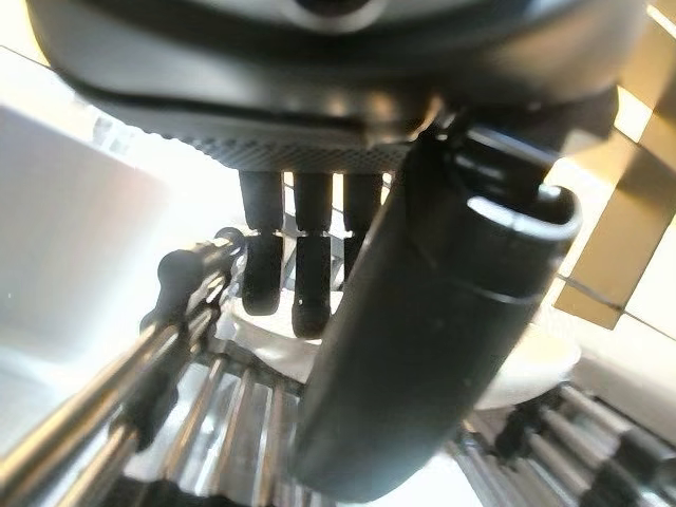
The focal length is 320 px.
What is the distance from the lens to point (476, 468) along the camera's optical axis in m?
0.155

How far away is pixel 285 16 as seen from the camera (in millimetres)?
43

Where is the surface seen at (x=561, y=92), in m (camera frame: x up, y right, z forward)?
(0.027, 0.032, 0.049)

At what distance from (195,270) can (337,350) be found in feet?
0.168

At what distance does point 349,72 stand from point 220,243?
0.078 metres

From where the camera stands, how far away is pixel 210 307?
106mm

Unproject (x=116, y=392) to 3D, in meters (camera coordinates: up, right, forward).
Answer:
(-0.028, -0.052, 0.071)

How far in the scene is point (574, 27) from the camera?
0.043 meters

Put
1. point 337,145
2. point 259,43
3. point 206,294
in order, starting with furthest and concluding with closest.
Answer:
point 206,294 > point 337,145 > point 259,43

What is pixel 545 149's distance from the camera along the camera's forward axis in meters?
0.052

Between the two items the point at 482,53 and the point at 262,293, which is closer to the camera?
the point at 482,53

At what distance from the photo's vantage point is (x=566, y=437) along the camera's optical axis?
144 mm

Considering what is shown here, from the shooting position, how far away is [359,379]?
0.065 meters

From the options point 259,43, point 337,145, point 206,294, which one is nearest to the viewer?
point 259,43

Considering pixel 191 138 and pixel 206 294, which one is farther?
pixel 206 294

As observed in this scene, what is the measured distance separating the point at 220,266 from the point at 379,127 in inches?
2.73

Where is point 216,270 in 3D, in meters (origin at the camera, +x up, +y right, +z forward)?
(-0.001, -0.043, 0.102)

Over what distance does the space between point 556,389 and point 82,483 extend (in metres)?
0.191

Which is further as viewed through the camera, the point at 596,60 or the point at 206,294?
the point at 206,294

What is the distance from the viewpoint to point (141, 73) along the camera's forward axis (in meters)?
0.051

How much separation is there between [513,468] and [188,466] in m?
0.148

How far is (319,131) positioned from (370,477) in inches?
2.96

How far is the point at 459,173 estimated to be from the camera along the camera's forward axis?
0.167 feet
